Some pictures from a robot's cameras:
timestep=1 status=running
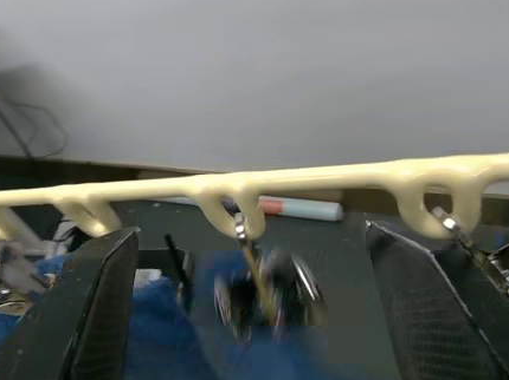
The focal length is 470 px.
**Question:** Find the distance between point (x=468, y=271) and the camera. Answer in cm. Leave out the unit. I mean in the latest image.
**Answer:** 7.7

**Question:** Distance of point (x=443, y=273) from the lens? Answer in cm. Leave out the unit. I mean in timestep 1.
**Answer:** 7.6

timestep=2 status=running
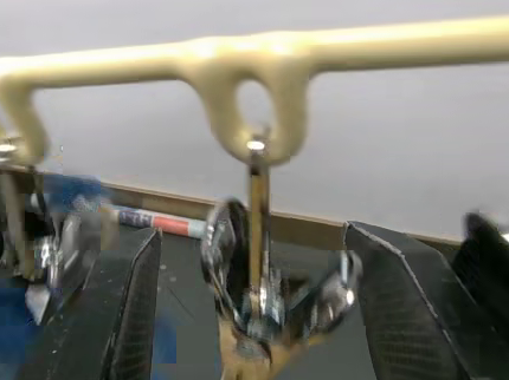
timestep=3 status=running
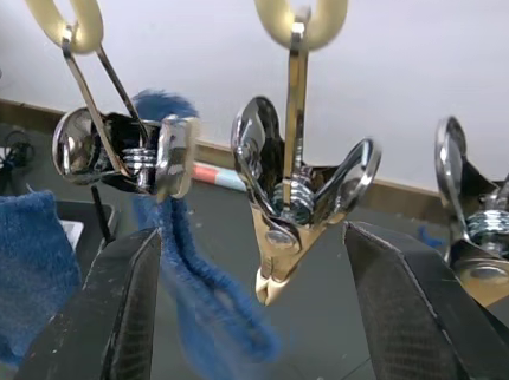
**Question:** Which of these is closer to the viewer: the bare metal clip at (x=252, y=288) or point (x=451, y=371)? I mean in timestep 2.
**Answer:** point (x=451, y=371)

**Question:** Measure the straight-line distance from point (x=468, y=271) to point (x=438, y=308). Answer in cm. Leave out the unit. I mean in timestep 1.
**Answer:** 0.8

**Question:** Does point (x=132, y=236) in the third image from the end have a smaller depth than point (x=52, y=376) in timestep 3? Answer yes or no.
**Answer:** no

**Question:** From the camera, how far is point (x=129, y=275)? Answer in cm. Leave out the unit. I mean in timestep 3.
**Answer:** 7.5

